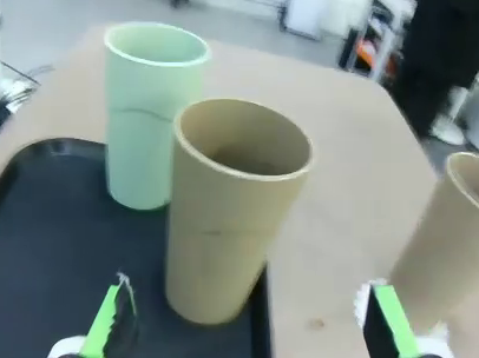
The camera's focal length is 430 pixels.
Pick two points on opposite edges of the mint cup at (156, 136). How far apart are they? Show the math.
Actual size ≈ 17.2 cm
Opposite edges: (156, 22), (156, 207)
Apparent size = 207 - 22 = 185 px
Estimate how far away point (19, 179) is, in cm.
39.3
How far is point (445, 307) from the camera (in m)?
0.317
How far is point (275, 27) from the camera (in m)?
3.760
